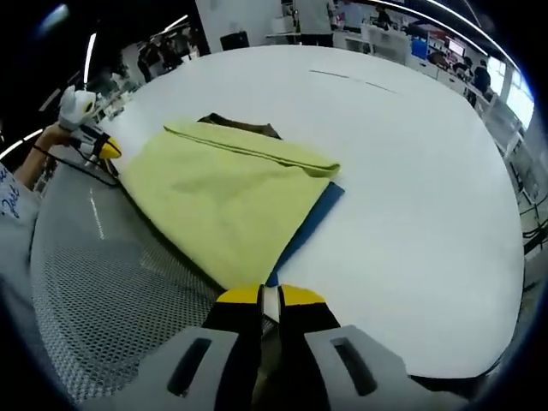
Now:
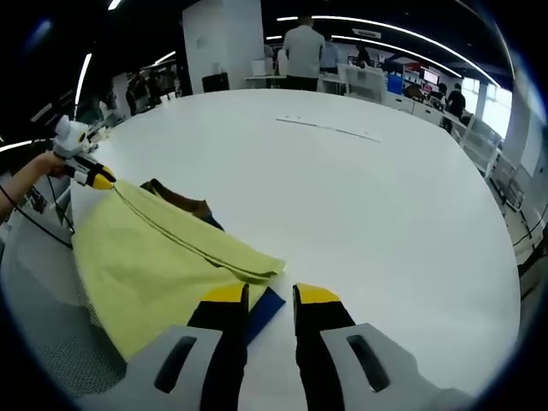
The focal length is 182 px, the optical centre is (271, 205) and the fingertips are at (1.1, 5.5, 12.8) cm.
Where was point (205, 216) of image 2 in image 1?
[272, 134]
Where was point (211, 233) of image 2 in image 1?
[280, 143]
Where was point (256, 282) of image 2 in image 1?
[322, 175]
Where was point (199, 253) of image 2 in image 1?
[270, 158]
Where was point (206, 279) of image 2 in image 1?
[281, 174]
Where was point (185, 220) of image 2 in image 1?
[253, 137]
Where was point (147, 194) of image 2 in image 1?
[208, 125]
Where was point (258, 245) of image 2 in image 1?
[318, 152]
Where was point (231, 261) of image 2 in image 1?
[300, 160]
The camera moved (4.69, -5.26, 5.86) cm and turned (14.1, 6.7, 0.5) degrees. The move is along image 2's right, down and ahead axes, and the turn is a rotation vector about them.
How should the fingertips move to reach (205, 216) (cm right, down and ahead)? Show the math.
In image 1: (272, 134)
Lens distortion: small
Corrected for the turn = (272, 134) rotated by (-14.1, -6.7, -0.5) degrees = (251, 182)
Parallax in x = 251 - 205 = 46 px
Pixels from centre = 251 - 271 = -20 px
Depth = (focal length * move right - pixels from centre * move ahead) / parallax = (182 * 4.69 - (-20) * 5.86) / 46 = (853.58 - (-117.2)) / 46 = 970.78 / 46 = 21.1 cm
Right of the camera: about -8.0 cm
Down from the camera: about 1.3 cm
From the fingertips = (right, down, depth) - fingertips = (-8.0, 1.3, 21.1) - (1.1, 5.5, 12.8) = (-9.1, -4.2, 8.3) cm
Between the fingers? no
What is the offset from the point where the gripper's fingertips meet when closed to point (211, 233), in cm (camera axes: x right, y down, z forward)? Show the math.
In image 1: (280, 143)
Lens distortion: small
Corrected for the turn = (280, 143) rotated by (-14.1, -6.7, -0.5) degrees = (258, 190)
Parallax in x = 258 - 211 = 47 px
Pixels from centre = 258 - 271 = -13 px
Depth = (focal length * move right - pixels from centre * move ahead) / parallax = (182 * 4.69 - (-13) * 5.86) / 47 = (853.58 - (-76.18)) / 47 = 929.76 / 47 = 19.8 cm
Right of the camera: about -6.8 cm
Down from the camera: about 3.1 cm
From the fingertips = (right, down, depth) - fingertips = (-6.8, 3.1, 19.8) - (1.1, 5.5, 12.8) = (-7.9, -2.4, 7.0) cm
Between the fingers? no
